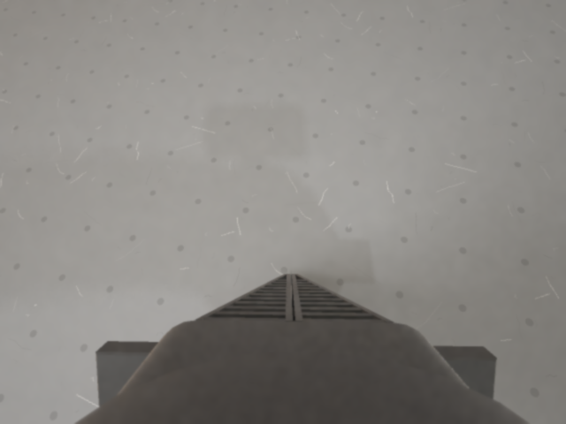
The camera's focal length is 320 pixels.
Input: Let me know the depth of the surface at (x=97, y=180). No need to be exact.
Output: 20 cm
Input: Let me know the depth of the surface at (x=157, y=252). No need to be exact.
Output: 17 cm
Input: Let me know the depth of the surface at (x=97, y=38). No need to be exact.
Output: 25 cm
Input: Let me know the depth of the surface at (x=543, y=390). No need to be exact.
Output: 14 cm
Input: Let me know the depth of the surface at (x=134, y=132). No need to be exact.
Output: 21 cm
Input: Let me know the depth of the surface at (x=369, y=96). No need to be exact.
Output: 21 cm
